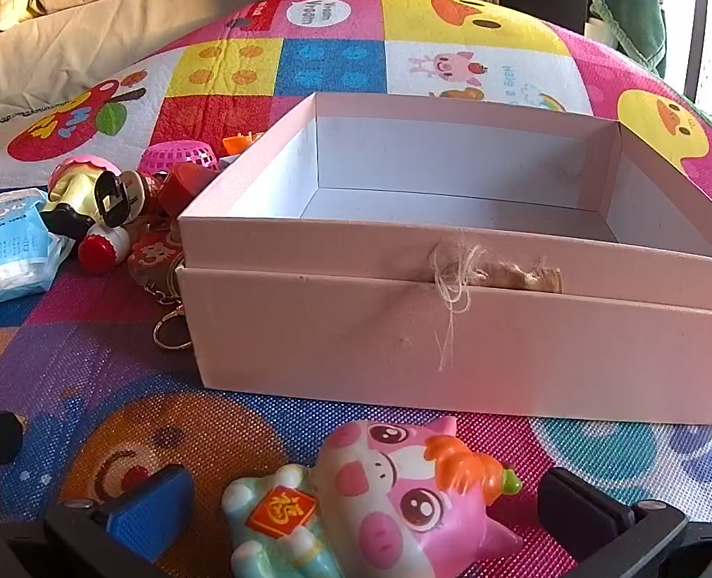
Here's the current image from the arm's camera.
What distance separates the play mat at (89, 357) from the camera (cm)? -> 20.2 centimetres
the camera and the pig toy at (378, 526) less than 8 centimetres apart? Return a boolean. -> false
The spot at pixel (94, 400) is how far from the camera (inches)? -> 7.1 inches
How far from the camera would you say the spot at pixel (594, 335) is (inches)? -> 5.8 inches
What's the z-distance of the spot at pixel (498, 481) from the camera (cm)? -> 11.8 centimetres
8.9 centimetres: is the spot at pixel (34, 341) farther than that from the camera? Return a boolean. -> true
